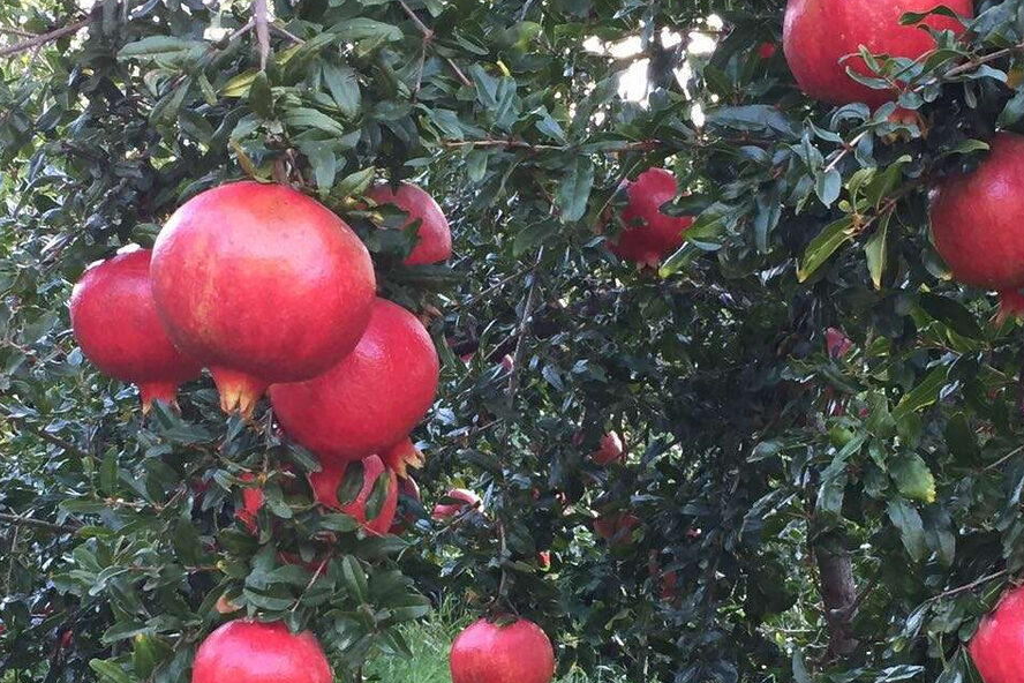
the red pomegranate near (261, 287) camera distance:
86.3 cm
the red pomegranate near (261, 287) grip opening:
10.0 cm
